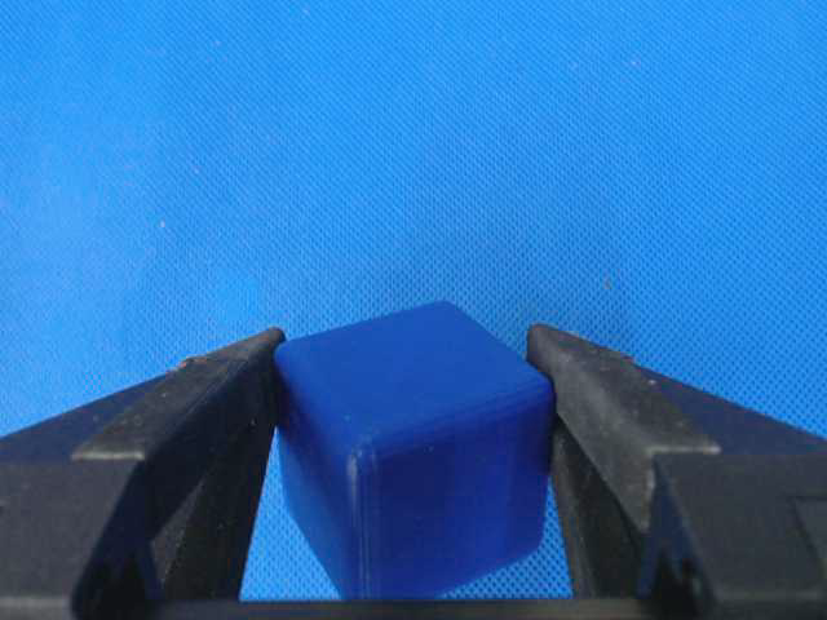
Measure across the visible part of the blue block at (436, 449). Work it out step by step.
True size ≈ 4.7 cm
Endpoints: (280, 458), (548, 444)
Size in pixels = √((548 − 280)² + (458 − 444)²) = 268 px
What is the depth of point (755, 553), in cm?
7.8
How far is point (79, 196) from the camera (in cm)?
22.6
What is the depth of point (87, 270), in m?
0.22
